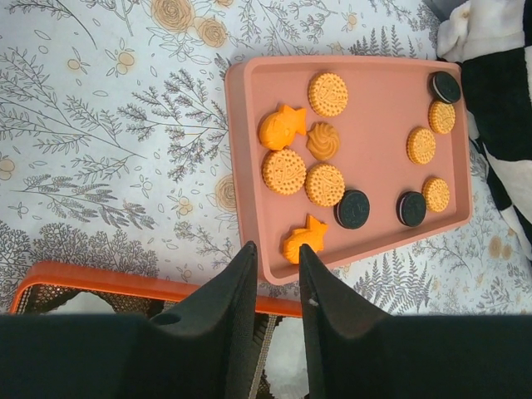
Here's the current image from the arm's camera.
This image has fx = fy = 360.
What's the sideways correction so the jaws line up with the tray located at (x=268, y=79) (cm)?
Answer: 1.4 centimeters to the left
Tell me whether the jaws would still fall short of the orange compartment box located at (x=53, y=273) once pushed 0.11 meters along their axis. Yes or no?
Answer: no
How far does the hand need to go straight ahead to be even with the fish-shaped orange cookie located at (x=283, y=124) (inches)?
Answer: 8.2 inches
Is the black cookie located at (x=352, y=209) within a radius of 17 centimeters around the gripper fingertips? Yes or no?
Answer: no
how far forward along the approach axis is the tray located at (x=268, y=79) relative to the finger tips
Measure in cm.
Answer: 24.9 centimeters
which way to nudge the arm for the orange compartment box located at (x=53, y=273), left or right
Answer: left
